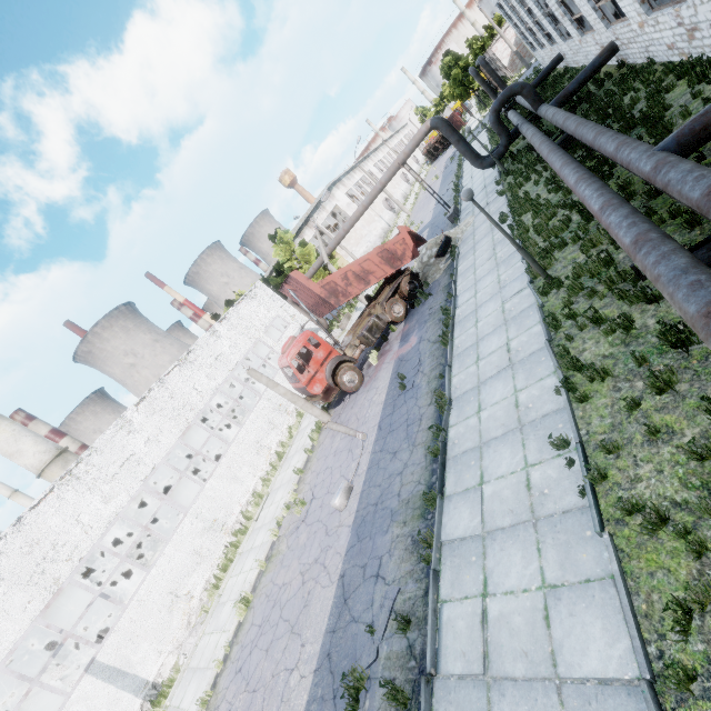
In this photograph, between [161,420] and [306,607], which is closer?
[306,607]

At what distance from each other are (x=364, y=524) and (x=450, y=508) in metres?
3.08

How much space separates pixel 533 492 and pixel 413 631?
3.21 m

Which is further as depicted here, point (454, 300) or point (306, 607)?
point (454, 300)

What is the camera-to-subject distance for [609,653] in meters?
3.97

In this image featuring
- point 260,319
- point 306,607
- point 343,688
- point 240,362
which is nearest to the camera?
point 343,688

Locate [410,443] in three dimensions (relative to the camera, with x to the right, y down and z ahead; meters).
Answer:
(1.58, 2.54, 10.23)

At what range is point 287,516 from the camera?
14047 mm

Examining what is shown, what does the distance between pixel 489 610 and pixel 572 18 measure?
2622cm

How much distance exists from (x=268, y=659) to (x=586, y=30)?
29.7 meters

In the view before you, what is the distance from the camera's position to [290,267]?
111ft

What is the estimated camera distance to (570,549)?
5.03 metres

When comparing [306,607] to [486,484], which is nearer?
[486,484]

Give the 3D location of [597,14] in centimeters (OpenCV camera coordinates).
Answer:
(1013, -1427, 1490)

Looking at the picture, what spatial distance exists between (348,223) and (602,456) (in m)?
22.6

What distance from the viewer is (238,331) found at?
24625 mm

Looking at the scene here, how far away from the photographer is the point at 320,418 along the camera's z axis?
695 inches

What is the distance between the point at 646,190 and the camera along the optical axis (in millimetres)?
8914

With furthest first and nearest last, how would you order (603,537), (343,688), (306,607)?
1. (306,607)
2. (343,688)
3. (603,537)

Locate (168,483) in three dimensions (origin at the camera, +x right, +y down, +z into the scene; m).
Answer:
(-13.35, 9.15, 25.34)

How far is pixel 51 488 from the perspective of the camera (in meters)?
14.4

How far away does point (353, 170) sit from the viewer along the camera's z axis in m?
52.8

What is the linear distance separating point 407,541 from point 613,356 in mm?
5581
